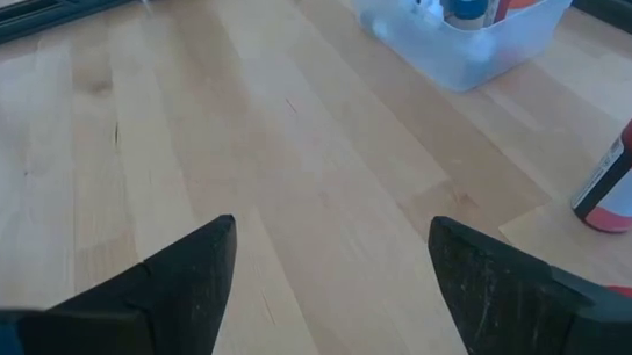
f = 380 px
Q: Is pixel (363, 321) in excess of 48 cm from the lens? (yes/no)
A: no
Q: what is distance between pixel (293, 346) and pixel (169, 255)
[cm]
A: around 17.1 cm
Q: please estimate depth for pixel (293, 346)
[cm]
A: around 22.2 cm
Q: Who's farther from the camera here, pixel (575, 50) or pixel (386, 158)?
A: pixel (575, 50)
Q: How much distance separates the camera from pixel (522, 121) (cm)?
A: around 31.0 cm
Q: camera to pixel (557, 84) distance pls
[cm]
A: around 33.1 cm
